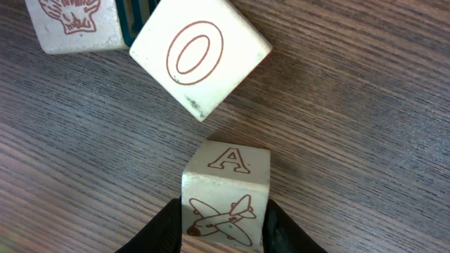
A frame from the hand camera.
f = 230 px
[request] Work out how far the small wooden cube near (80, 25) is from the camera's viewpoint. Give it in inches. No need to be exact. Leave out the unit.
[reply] 3
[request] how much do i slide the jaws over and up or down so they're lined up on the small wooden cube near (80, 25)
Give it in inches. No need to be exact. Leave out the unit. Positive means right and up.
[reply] [-2, 3]
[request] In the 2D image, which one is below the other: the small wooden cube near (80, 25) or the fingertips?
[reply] the fingertips
